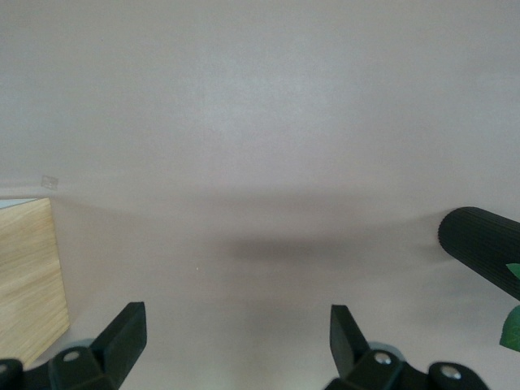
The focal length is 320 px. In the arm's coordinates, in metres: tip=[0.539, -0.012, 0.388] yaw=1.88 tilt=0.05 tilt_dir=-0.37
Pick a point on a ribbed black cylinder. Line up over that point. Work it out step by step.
Ribbed black cylinder: at (482, 248)
Going straight down, the gripper lands at: (260, 195)
Error right in the image: about 0.314 m
Error up in the image: about -0.057 m
Image right, in the arm's axes = (cos(yaw), sin(yaw)) = (cos(1.88), sin(1.88)) = (-0.304, 0.953)
Image up, in the arm's axes = (-sin(yaw), cos(yaw)) = (-0.953, -0.304)
Move = error right * image right + error up * image up = 0.314 * (-0.304, 0.953) + (-0.057) * (-0.953, -0.304) = (-0.041, 0.317) m
Target = tip + move = (0.539, -0.012) + (-0.041, 0.317) = (0.498, 0.305) m
Distance to move = sqrt((-0.041)^2 + 0.317^2) = 0.320 m
Lined up before moving (within 0.02 m)? 0.320 >= 0.02, so no
